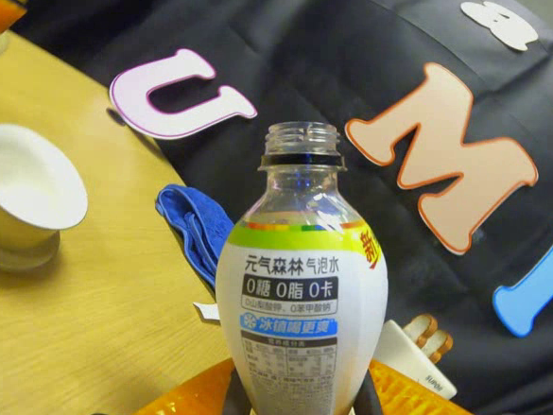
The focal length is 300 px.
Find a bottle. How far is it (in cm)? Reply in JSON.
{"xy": [302, 285], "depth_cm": 8.0}
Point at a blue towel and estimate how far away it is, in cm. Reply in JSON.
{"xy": [189, 210], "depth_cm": 43.6}
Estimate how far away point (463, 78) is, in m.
0.604
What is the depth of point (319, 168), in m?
0.096
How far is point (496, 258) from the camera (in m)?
0.559
